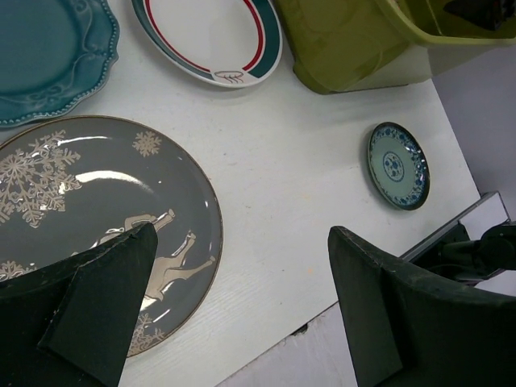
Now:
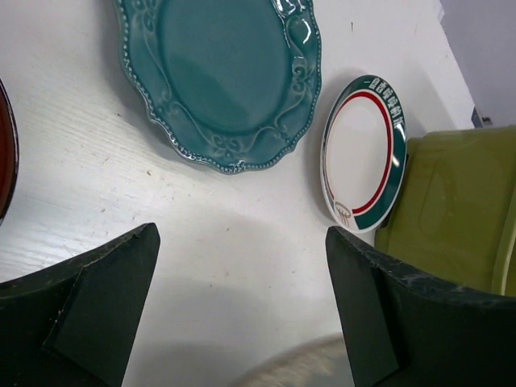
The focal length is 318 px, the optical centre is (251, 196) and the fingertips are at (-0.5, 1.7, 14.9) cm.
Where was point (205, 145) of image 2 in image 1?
[20, 106]
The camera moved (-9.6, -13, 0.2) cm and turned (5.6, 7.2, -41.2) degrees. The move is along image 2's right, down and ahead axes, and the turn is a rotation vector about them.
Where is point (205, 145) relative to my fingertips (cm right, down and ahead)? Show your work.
Same point in image 1: (20, 106)
Lens distortion: small
With the camera's turn undone = (20, 106) rotated by (-5.6, -7.2, 41.2) degrees = (85, -17)
Shift in y = -17 - 145 = -162 px
Pixels from centre = -17 - 196 = -213 px
Depth = (focal length * move down - pixels from centre * move ahead) / shift = (318 * (-13) - (-213) * 0.2) / (-162) = (-4134 - (-42.6)) / (-162) = -4091.4 / (-162) = 25.3 cm
Right of the camera = (x - centre x) * depth / focal length = (205 - 251) * 25.3 / 318 = -3.7 cm
Down from the camera = (y - centre y) * depth / focal length = (145 - 196) * 25.3 / 318 = -4.1 cm
From the fingertips = (right, down, depth) - fingertips = (-3.7, -4.1, 25.3) - (-0.5, 1.7, 14.9) = (-3.2, -5.8, 10.4) cm
Between the fingers? no
